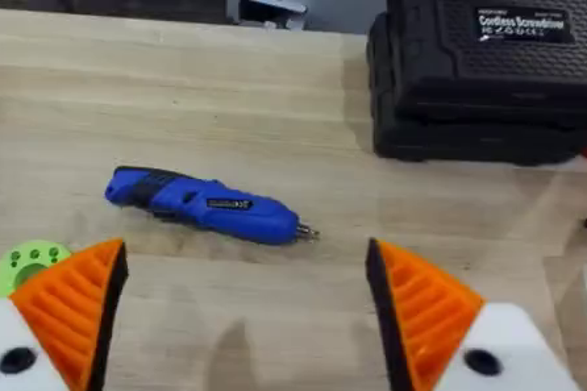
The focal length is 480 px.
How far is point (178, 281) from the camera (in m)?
0.504
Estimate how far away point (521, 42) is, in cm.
46.3
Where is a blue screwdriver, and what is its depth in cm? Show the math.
Location: (205, 204)
Edge pixels: (111, 180), (313, 231)
Apparent span = √((313 − 111)² + (231 − 180)²) = 208 px
True span ≈ 22.1 cm
Depth = focal length × true span ÷ apparent span = 480 × 22.1 ÷ 208 = 51.0 cm
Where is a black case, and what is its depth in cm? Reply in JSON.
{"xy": [502, 66], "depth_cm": 45.3}
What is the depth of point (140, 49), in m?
0.603
